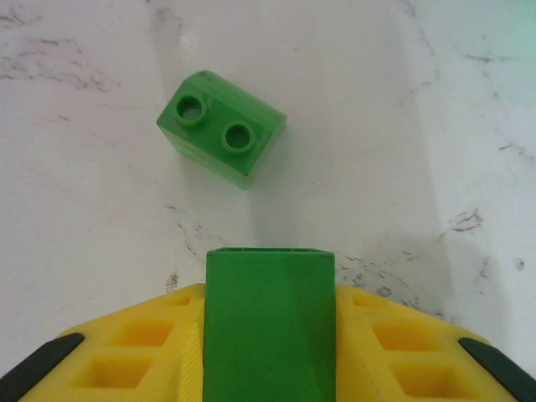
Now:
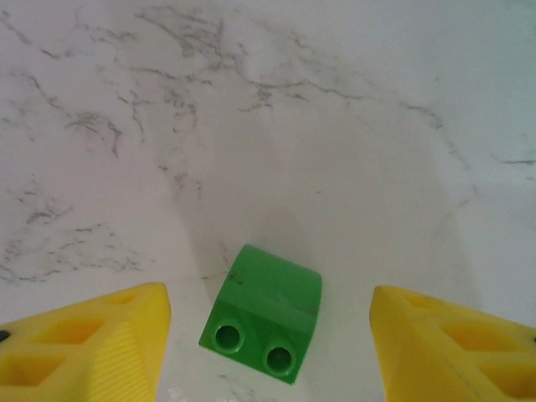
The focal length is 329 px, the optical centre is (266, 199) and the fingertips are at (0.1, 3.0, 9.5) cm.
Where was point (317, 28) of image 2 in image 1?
out of view
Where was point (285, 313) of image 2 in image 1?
[249, 111]
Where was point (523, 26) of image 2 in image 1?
out of view
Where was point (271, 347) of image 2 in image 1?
[232, 123]
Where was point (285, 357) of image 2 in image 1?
[244, 141]
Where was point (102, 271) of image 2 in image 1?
[61, 85]
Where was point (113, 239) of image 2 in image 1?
[80, 56]
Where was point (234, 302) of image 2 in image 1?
[200, 87]
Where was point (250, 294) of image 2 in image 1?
[218, 88]
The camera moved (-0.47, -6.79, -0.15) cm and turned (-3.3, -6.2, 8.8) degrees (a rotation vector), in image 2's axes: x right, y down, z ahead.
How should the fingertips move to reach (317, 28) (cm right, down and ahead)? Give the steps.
Same point in image 1: out of view, so can't triangulate
Estimated depth ≈ 13.4 cm
Right of the camera = (x - centre x) × depth / focal length = (317 - 266) × 13.4 / 329 = 2.1 cm
Down from the camera = (y - centre y) × depth / focal length = (28 - 199) × 13.4 / 329 = -7.0 cm
Offset = (right, down, depth) - fingertips = (2.1, -7.0, 13.4) - (0.1, 3.0, 9.5) = (2.0, -10.0, 3.9) cm
Between the fingers? no
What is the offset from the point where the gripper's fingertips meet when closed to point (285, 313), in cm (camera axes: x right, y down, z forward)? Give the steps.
Same point in image 1: (249, 111)
Lens distortion: small
With the camera's turn undone = (249, 111) rotated by (3.3, 6.2, -8.8) degrees = (270, 92)
Disparity in y = 92 - 313 = -221 px
Pixels from centre = 92 - 199 = -107 px
Depth = (focal length × move down - pixels from centre × move ahead) / disparity = (329 × (-6.79) - (-107) × (-0.15)) / (-221) = (-2233.91 - 16.05) / (-221) = -2249.96 / (-221) = 10.2 cm
Right of the camera = (x - centre x) × depth / focal length = (285 - 266) × 10.2 / 329 = 0.6 cm
Down from the camera = (y - centre y) × depth / focal length = (313 - 199) × 10.2 / 329 = 3.5 cm
Offset = (right, down, depth) - fingertips = (0.6, 3.5, 10.2) - (0.1, 3.0, 9.5) = (0.5, 0.5, 0.7) cm
Between the fingers? yes
